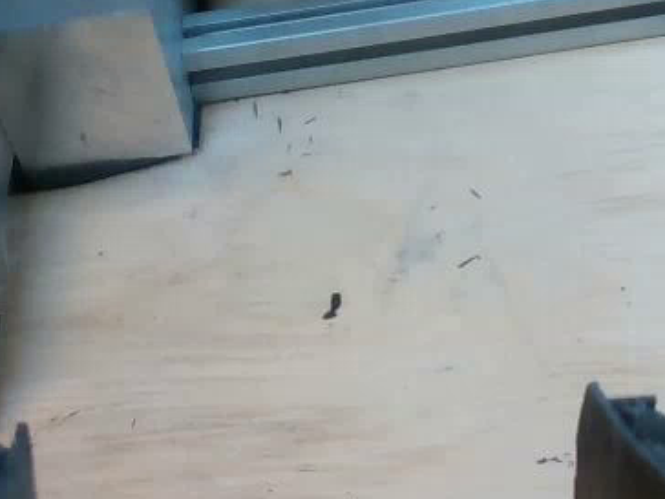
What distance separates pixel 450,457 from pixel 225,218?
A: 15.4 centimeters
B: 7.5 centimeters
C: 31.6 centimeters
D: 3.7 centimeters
A

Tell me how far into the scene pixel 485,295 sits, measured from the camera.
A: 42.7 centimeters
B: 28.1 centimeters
A

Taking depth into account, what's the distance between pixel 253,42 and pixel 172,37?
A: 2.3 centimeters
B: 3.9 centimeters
B

